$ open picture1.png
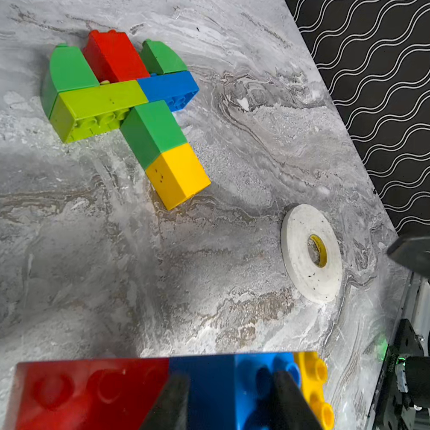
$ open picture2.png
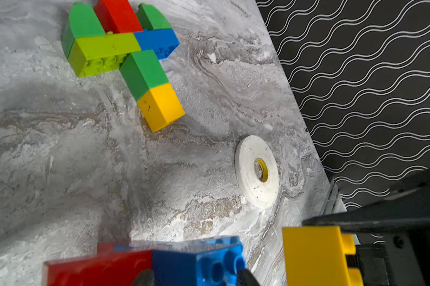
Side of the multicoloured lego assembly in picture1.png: left.
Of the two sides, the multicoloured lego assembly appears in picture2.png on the left.
